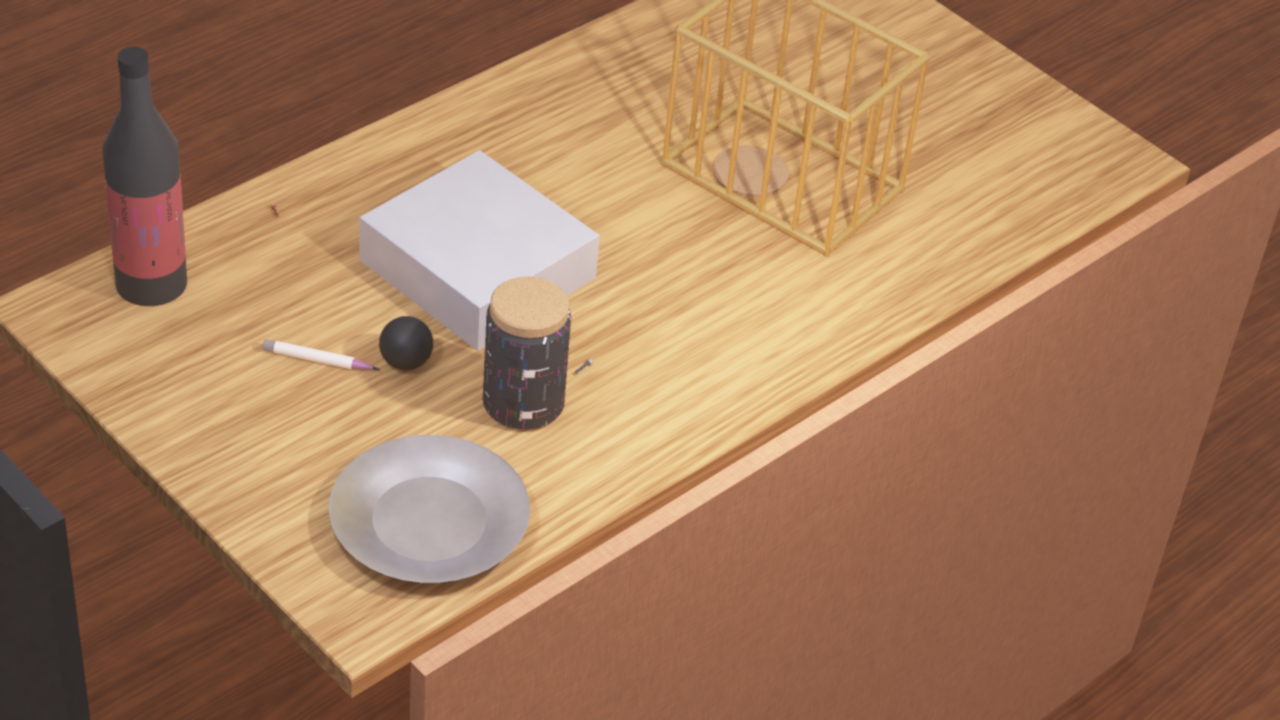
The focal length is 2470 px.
**Kindly provide the distance between the box at (473, 242) and the bottle at (143, 192).**
Approximately 0.35m.

**What's the depth of the bottle at (143, 192) in this frame?**
Approximately 2.50m.

**Which has the larger distance to the camera, pixel (48, 705) or the box at (473, 242)?**
The box at (473, 242).

**For this image, determine the depth of the jar at (526, 352).**
Approximately 2.44m.

**Is the marker at (315, 355) more distant from the camera than 1m? Answer yes or no.**
Yes.

**How far back from the lens is pixel (442, 70)?**
Approximately 4.23m.

**Report the depth value at pixel (241, 676).**
Approximately 3.26m.

**In this picture, how far from the camera is pixel (1237, 195)?**
Approximately 2.75m.

